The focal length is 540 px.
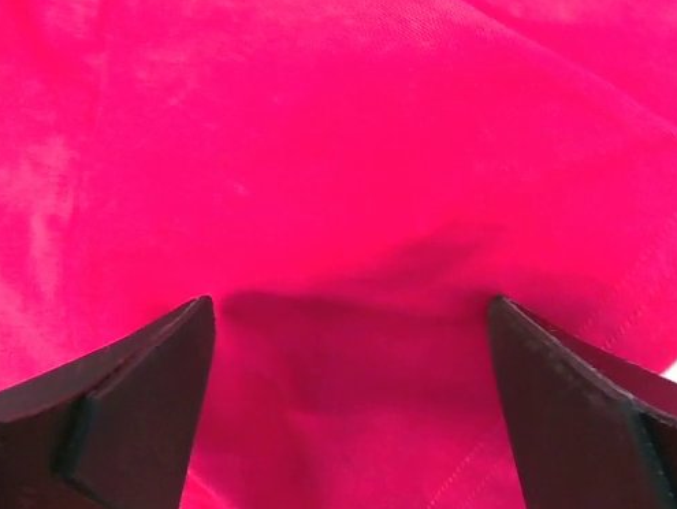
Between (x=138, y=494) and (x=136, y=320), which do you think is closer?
(x=138, y=494)

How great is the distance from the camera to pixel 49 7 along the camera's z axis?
0.150 m

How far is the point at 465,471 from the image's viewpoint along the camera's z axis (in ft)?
0.475

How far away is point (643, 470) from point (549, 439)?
3.5cm

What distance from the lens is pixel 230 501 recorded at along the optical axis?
0.150m

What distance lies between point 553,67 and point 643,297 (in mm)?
60

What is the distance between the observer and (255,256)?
14.2 cm

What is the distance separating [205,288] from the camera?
0.149 metres

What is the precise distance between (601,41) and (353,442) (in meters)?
0.123

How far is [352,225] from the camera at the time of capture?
0.445 feet

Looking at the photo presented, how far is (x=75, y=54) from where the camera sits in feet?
0.496

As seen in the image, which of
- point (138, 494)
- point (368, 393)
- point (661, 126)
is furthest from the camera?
point (368, 393)

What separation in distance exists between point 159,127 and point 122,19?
3.2cm

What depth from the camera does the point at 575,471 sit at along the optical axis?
0.297 ft

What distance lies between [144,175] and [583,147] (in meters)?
0.113

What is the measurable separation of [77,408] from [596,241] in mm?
116

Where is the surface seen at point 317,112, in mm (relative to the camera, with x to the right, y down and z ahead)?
(-5, -36, 138)

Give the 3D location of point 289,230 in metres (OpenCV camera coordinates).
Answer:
(-0.013, -0.006, 0.139)

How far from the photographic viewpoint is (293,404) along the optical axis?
152 mm

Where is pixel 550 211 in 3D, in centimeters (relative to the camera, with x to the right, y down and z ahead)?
(5.2, -1.1, 13.1)

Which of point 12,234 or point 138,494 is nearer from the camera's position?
point 138,494

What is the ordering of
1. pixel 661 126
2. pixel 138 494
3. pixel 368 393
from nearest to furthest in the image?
pixel 138 494
pixel 661 126
pixel 368 393

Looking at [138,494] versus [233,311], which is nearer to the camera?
[138,494]
